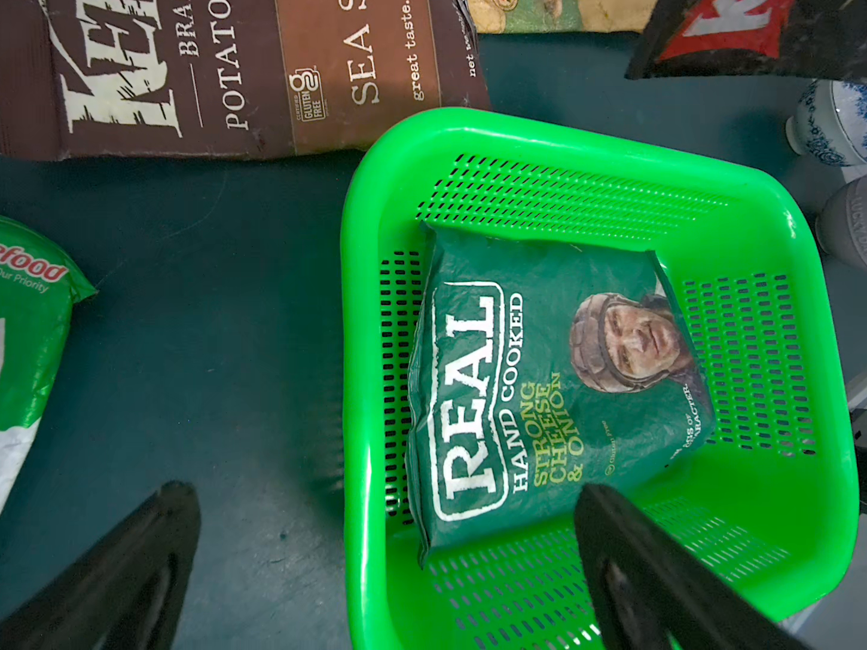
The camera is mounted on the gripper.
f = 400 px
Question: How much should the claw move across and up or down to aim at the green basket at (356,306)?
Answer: Left 1.3cm; up 0.3cm

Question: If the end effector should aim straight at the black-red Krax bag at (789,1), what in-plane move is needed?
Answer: Right 23.8cm; up 11.9cm

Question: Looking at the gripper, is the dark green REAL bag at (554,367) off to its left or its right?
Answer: Right

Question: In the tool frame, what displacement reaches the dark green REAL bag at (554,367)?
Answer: Right 11.7cm; down 8.9cm; forward 16.3cm

